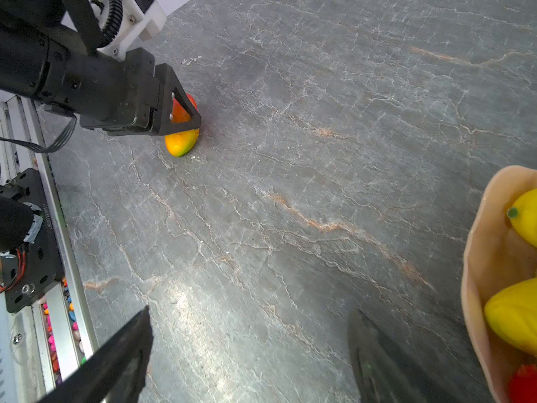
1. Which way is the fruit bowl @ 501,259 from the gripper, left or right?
right
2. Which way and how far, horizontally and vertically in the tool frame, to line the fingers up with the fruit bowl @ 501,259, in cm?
19.9 cm to the right and 3.4 cm down
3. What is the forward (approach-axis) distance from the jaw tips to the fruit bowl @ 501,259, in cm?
~7.2 cm
